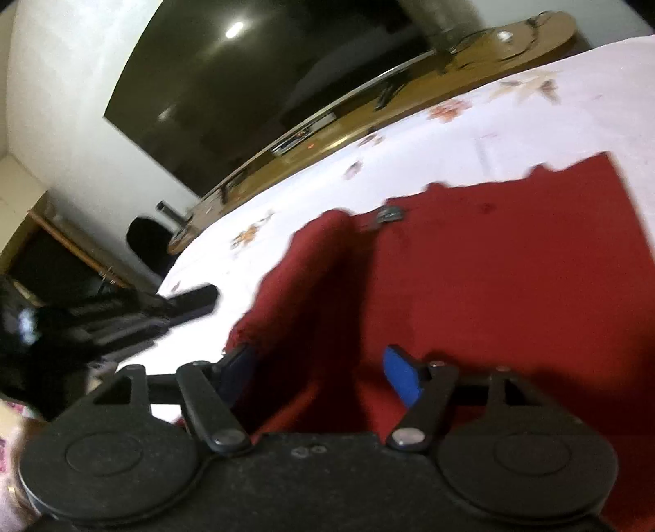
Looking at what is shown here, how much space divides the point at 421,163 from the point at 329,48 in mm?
633

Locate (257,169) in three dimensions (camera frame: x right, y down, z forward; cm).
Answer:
(-25.7, -43.6, 117.4)

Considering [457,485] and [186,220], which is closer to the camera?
[457,485]

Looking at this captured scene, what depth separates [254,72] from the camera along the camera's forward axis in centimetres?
79.3

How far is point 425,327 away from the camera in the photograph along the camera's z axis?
184 mm

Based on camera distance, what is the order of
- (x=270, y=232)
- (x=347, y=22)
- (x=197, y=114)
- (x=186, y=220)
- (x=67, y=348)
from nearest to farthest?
(x=67, y=348)
(x=270, y=232)
(x=347, y=22)
(x=197, y=114)
(x=186, y=220)

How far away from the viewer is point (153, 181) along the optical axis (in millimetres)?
1739

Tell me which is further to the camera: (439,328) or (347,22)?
(347,22)

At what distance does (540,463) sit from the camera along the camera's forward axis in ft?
0.130

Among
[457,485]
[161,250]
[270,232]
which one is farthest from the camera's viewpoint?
[161,250]

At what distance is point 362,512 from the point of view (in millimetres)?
38

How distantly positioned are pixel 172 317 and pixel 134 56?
3.857 feet

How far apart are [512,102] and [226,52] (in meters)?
0.857

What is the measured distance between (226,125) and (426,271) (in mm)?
1050

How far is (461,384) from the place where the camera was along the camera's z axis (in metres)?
0.081

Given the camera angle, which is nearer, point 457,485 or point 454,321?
point 457,485

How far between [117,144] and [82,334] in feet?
6.481

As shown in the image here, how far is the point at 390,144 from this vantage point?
1.308ft

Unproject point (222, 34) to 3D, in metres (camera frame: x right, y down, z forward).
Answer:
(-0.302, -0.743, 0.678)

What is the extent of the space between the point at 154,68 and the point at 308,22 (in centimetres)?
59.8

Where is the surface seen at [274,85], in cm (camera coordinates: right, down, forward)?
(-14.7, -60.7, 82.4)

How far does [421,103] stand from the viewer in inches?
24.17

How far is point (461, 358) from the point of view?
156 mm
